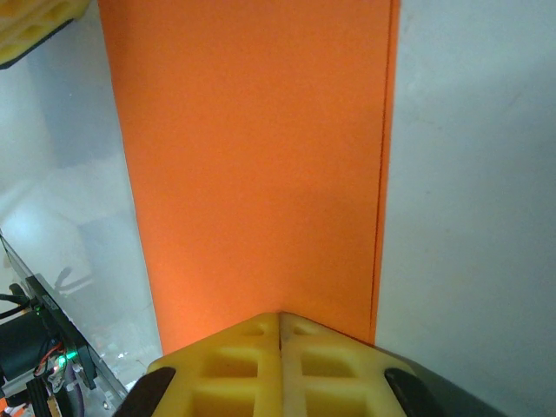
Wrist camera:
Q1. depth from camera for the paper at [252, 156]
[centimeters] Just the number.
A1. 8.1

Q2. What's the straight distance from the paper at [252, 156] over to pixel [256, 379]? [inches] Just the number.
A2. 1.9

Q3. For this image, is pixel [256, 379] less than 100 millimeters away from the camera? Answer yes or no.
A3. yes

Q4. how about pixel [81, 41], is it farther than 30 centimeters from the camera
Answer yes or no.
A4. no

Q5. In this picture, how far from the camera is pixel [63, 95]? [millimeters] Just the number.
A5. 155

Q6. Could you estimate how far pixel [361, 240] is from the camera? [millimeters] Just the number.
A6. 67

